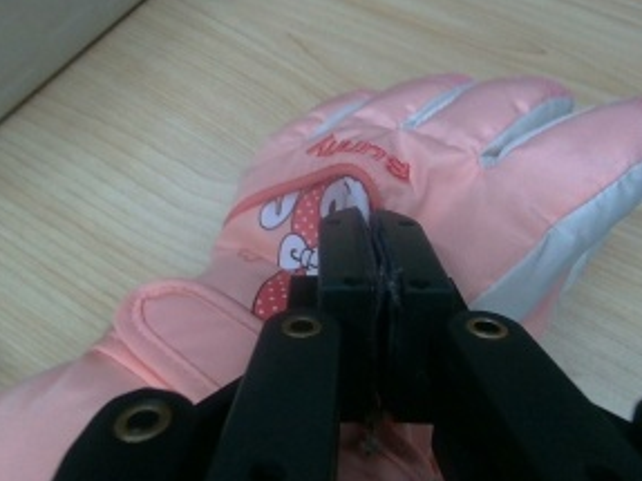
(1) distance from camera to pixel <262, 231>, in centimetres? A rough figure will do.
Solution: around 15 cm
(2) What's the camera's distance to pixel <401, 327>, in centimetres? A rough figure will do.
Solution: around 8 cm
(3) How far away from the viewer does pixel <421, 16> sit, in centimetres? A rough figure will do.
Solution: around 27 cm
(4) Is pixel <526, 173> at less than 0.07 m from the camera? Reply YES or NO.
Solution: NO
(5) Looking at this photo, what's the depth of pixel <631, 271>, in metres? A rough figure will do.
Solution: around 0.19 m
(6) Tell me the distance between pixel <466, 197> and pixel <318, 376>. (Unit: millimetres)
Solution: around 80 mm
